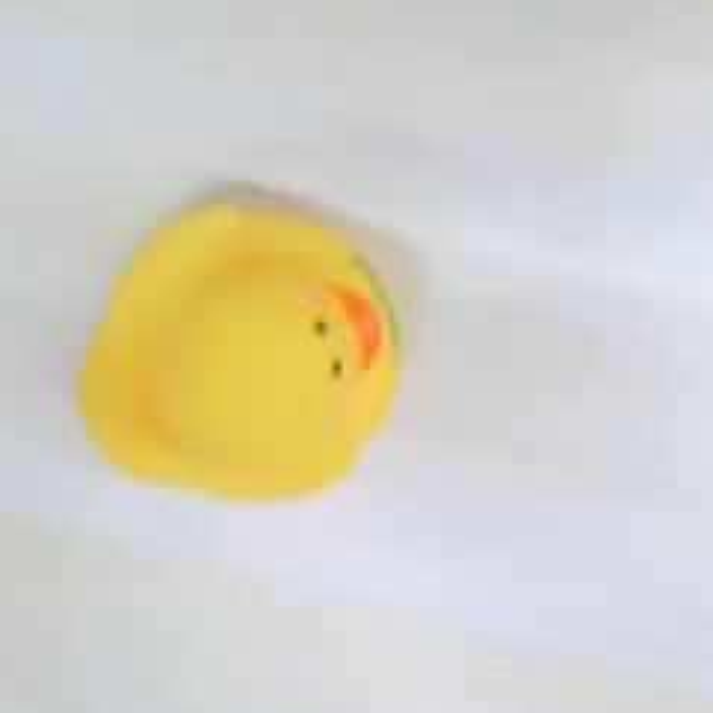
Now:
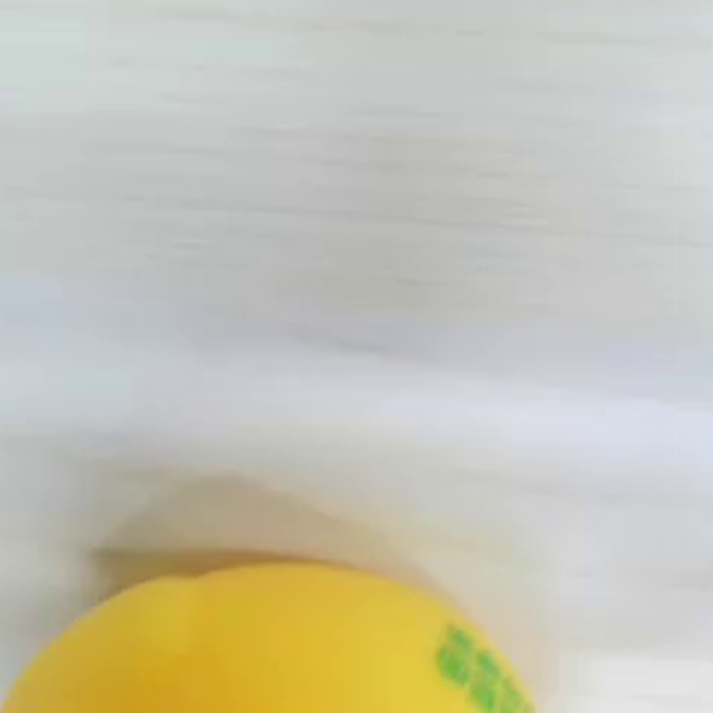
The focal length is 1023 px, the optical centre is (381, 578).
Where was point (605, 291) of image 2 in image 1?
[446, 305]
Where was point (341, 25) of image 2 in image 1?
[322, 138]
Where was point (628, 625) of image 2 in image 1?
[437, 505]
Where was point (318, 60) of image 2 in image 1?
[306, 154]
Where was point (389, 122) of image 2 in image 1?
[340, 194]
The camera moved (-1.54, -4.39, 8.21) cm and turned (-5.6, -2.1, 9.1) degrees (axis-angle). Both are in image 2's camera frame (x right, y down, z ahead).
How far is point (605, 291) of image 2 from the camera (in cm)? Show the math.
Match in image 1: (446, 305)
Lens distortion: small
Without the rotation = (446, 305) rotated by (5.6, 2.1, -9.1) degrees = (433, 184)
Disparity in x = 433 - 605 = -172 px
Pixels from centre = 433 - 381 = 52 px
Depth = (focal length * move right - pixels from centre * move ahead) / disparity = (1023 * (-1.54) - 52 * 8.21) / (-172) = (-1575.42 - 426.92) / (-172) = -2002.34 / (-172) = 11.6 cm
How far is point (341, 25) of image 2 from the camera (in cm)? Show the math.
Match in image 1: (322, 138)
Lens distortion: small
Without the rotation = (322, 138) rotated by (5.6, 2.1, -9.1) degrees = (277, 29)
Disparity in x = 277 - 341 = -64 px
Pixels from centre = 277 - 381 = -104 px
Depth = (focal length * move right - pixels from centre * move ahead) / disparity = (1023 * (-1.54) - (-104) * 8.21) / (-64) = (-1575.42 - (-853.84)) / (-64) = -721.58 / (-64) = 11.3 cm
